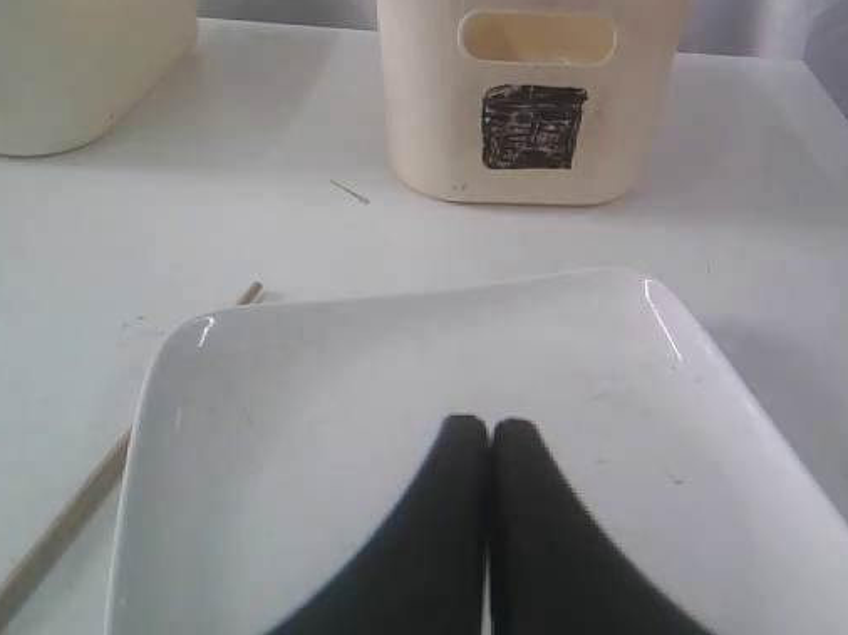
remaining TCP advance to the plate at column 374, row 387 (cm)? 22.1 cm
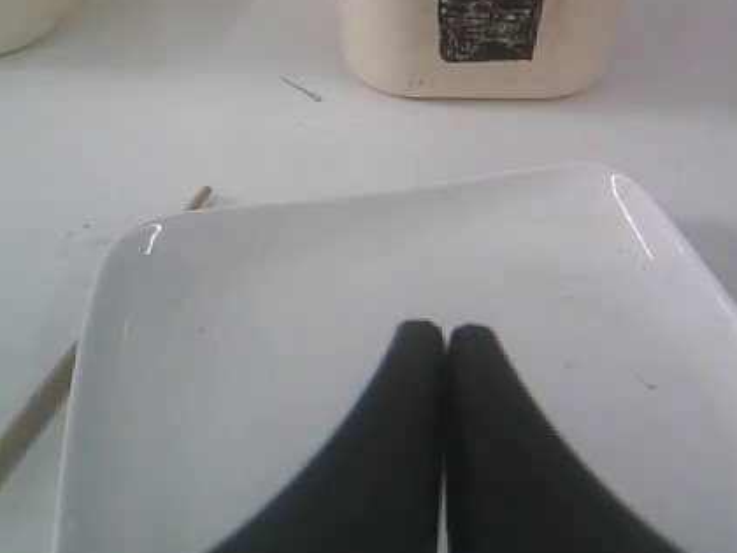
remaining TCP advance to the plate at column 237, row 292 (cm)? 21.6 cm
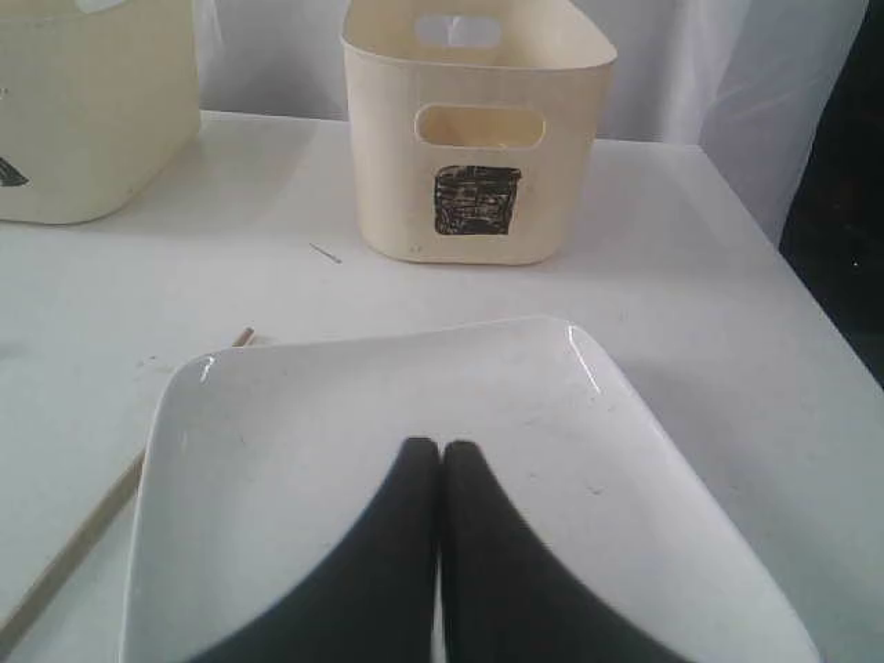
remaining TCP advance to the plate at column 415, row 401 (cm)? 23.3 cm
